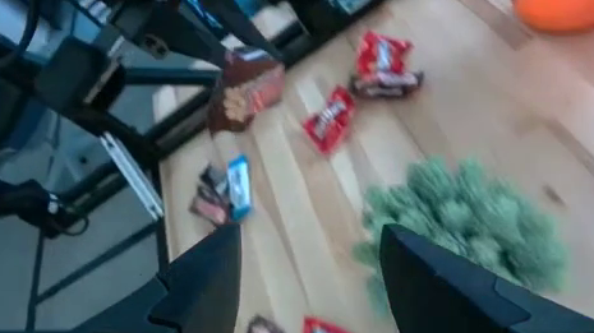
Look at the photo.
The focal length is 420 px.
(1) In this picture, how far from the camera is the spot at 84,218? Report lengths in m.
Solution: 0.770 m.
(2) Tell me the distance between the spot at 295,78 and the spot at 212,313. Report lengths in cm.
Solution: 58.9 cm.
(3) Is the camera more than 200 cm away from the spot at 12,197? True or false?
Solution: False.
